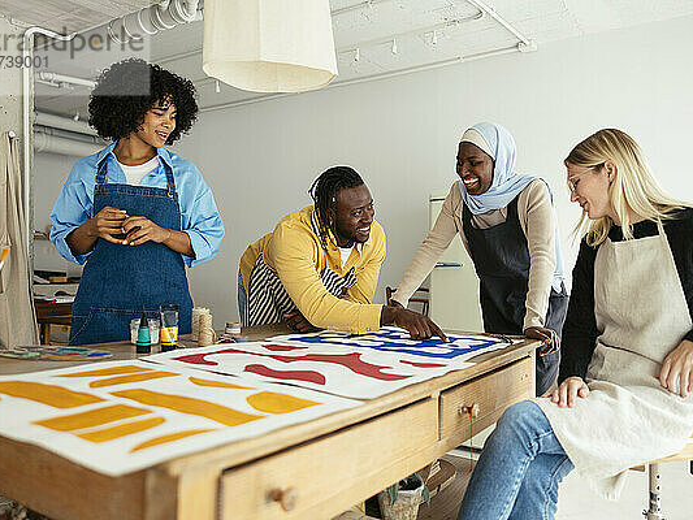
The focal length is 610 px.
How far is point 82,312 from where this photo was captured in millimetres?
2134

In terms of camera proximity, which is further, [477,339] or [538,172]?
[538,172]

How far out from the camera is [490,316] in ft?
8.83

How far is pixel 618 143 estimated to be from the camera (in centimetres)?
182

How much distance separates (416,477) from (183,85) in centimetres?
179

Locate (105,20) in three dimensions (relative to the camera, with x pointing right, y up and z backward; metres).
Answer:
(-1.60, 1.60, -4.07)

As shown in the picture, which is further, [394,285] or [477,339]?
[394,285]

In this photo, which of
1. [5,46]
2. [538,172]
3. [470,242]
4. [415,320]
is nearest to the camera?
[415,320]

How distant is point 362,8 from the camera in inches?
162

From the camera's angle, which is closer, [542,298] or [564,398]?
[564,398]

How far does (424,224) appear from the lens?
5299mm

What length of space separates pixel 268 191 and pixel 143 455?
5.81 m

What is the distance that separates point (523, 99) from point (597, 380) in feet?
11.3

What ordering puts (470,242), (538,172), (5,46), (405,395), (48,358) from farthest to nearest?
1. (538,172)
2. (5,46)
3. (470,242)
4. (48,358)
5. (405,395)

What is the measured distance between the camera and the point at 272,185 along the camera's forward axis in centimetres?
645

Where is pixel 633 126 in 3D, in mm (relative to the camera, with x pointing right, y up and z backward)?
(2016, 935, -4303)

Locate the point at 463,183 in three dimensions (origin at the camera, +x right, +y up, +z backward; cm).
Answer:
(51, 33, -265)

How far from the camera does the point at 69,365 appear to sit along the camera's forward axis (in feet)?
4.67

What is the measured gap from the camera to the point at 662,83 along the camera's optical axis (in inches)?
165

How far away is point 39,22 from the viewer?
405 centimetres

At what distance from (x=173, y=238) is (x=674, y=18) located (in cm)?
381

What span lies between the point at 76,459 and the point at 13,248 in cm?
283

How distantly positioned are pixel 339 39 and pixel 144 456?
14.6 feet
